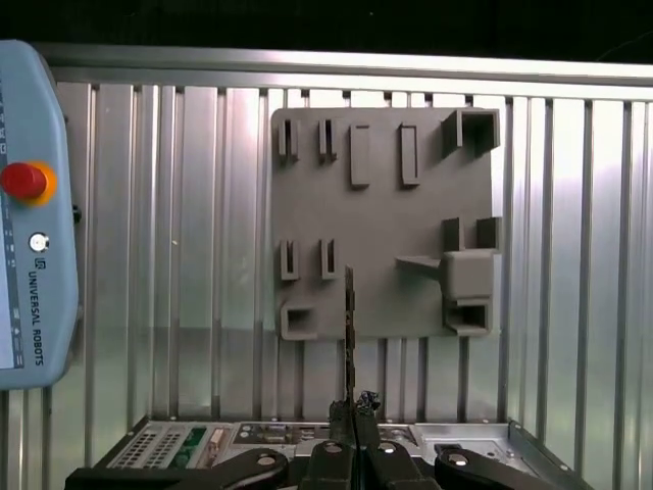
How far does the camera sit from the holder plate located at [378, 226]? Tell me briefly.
Close to 378 millimeters.

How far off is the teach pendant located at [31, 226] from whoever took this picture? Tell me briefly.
Roughly 334 millimeters from the viewpoint.

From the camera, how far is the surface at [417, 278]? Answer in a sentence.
The depth is 380 millimeters.

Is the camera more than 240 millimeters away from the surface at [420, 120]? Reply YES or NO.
YES.

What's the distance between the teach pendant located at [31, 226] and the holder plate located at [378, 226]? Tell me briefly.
Around 298 millimeters, point to point.

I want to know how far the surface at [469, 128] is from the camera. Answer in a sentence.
It's roughly 373 millimeters from the lens.

